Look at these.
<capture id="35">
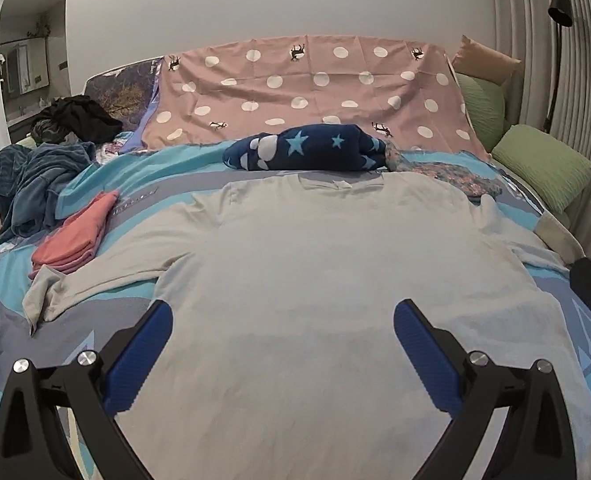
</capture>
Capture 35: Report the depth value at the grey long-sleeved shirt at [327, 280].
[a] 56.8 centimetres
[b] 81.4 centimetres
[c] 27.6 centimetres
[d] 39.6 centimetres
c
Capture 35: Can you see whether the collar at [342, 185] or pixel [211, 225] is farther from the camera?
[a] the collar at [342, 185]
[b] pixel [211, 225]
a
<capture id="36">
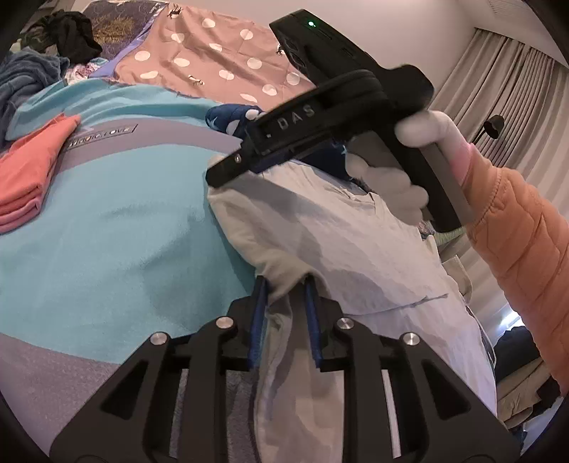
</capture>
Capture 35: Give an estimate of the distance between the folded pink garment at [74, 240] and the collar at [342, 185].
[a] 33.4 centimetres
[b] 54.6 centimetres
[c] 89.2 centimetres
b
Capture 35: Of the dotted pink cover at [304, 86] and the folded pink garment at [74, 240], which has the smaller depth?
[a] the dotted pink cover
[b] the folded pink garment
b
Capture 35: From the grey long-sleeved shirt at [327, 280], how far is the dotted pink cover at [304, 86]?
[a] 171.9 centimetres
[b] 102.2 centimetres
b
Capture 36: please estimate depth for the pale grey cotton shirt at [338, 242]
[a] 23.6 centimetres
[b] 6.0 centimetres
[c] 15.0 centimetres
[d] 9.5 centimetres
a
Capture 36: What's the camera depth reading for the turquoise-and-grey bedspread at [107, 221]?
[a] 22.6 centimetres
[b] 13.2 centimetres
b
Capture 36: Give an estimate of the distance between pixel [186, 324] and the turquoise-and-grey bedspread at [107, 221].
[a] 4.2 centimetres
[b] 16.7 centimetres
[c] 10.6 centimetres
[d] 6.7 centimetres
c
